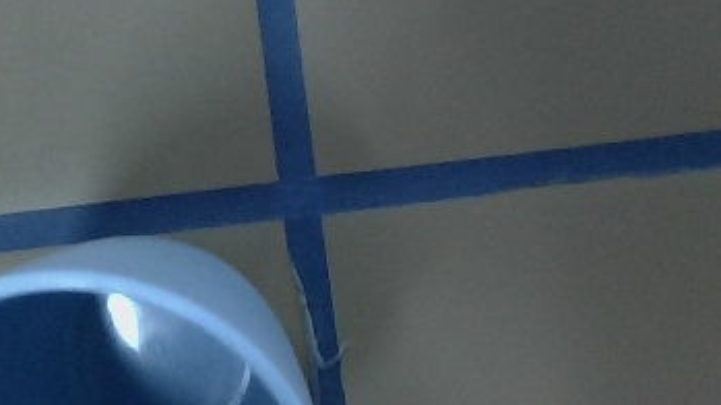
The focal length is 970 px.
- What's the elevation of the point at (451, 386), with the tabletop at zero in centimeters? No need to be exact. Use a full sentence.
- Relative to the tabletop, the height of the point at (451, 386) is 0 centimetres.
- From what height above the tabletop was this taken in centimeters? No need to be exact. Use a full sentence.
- The camera is 25 centimetres above the tabletop.
